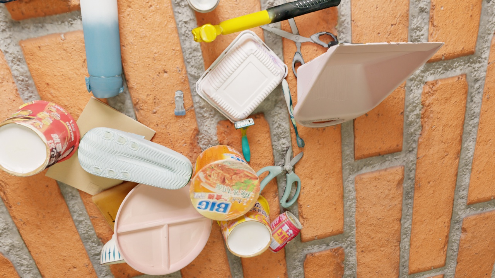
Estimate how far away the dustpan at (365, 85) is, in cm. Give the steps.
Edges: (307, 127), (442, 42)
Physical span across the line of sight ≈ 31.6 cm
Span in the image = √((442 - 307)² + (127 - 42)²) = 160 px
Focal length ≈ 350 px
Distance = focal length · physical span / span in the image = 350 · 31.6 / 160 = 69.1 cm
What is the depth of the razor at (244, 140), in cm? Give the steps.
Edges: (238, 121), (249, 161)
Physical span across the line of sight ≈ 9.5 cm
Span in the image = √((249 - 238)² + (161 - 121)²) = 41 px
Distance = focal length · physical span / span in the image = 350 · 9.5 / 41 = 81.1 cm
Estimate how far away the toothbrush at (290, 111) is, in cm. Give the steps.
Edges: (282, 79), (301, 147)
Physical span across the line of sight ≈ 15.8 cm
Span in the image = √((301 - 282)² + (147 - 79)²) = 71 px
Distance = focal length · physical span / span in the image = 350 · 15.8 / 71 = 77.9 cm
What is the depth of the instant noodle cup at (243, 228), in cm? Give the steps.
Edges: (223, 236), (269, 208)
Physical span across the line of sight ≈ 13.1 cm
Span in the image = √((269 - 223)² + (236 - 208)²) = 54 px
Distance = focal length · physical span / span in the image = 350 · 13.1 / 54 = 84.9 cm
